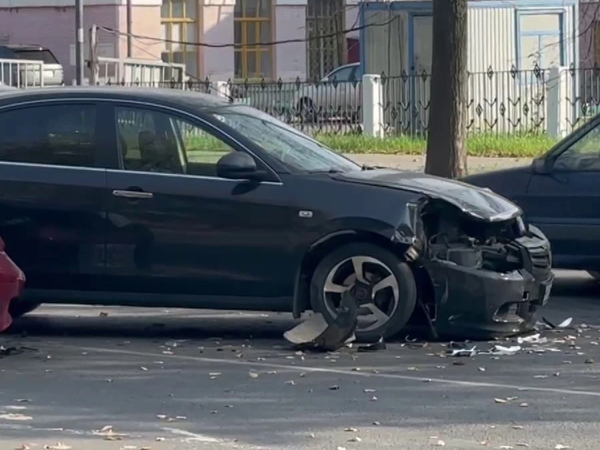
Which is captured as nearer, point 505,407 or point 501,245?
point 505,407

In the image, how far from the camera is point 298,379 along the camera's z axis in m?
10.1

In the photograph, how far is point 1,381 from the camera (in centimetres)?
989

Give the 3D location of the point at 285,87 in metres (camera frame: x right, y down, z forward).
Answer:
(-0.25, -2.40, 29.95)

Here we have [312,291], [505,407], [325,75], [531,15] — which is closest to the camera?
[505,407]

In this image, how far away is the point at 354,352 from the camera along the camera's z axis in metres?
11.1

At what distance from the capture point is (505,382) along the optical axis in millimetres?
10097

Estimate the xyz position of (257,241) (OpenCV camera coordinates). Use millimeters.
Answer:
(-279, 110, 11256)

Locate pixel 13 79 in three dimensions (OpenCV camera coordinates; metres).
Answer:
(-5.22, -2.67, 30.92)

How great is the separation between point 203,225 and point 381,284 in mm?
1236

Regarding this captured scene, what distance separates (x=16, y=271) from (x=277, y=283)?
1735 mm

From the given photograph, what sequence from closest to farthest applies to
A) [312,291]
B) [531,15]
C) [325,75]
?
[312,291]
[531,15]
[325,75]

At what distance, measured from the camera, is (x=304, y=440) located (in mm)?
8333

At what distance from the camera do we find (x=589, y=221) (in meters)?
13.9

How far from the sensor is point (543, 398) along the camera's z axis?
31.4ft

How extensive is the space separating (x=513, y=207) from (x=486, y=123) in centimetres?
1651

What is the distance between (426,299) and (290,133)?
5.37 feet

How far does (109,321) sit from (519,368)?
11.5 ft

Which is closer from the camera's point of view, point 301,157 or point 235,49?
point 301,157

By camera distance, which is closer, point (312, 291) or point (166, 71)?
point (312, 291)

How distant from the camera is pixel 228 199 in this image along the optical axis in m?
11.3

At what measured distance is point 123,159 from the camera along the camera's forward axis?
37.9 feet

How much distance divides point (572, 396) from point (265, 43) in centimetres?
3273
